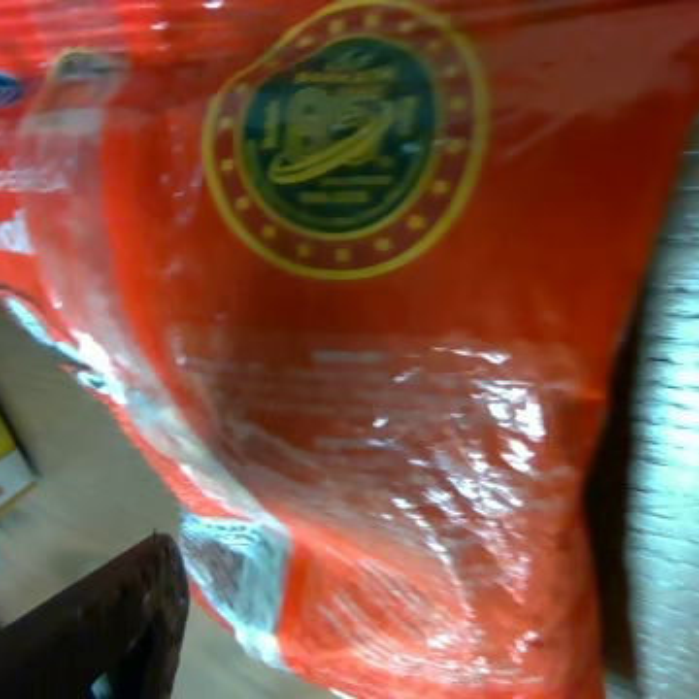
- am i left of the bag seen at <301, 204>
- No.
